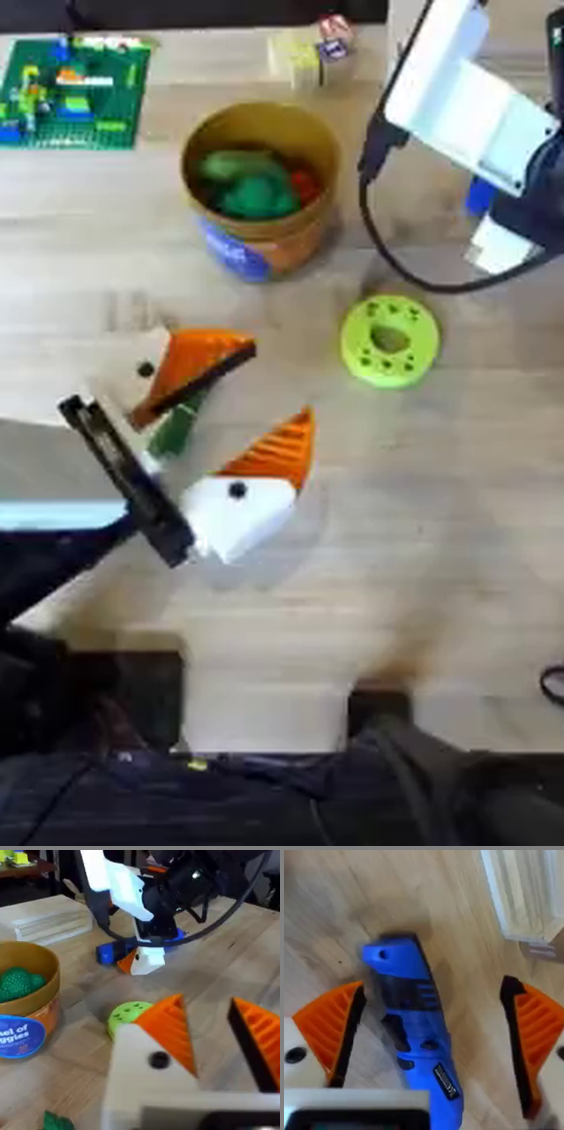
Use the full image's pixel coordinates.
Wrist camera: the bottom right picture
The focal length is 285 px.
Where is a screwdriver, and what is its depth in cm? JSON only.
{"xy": [409, 1029], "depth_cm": 22.4}
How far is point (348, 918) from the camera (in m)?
0.215
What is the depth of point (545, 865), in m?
0.282
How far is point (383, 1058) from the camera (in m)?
0.264
